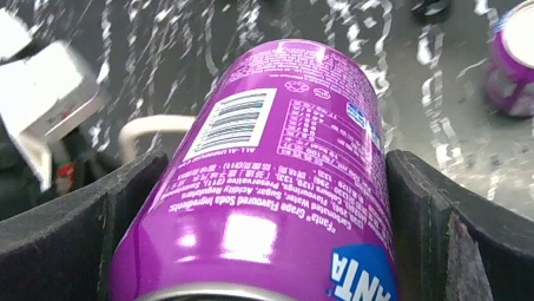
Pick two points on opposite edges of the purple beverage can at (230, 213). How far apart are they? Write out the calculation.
True size ≈ 5.6 cm
Edges: (139, 213), (388, 213)
Size in pixels = 388 - 139 = 249 px
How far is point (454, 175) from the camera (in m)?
0.414
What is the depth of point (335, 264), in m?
0.085
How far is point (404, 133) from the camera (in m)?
0.436
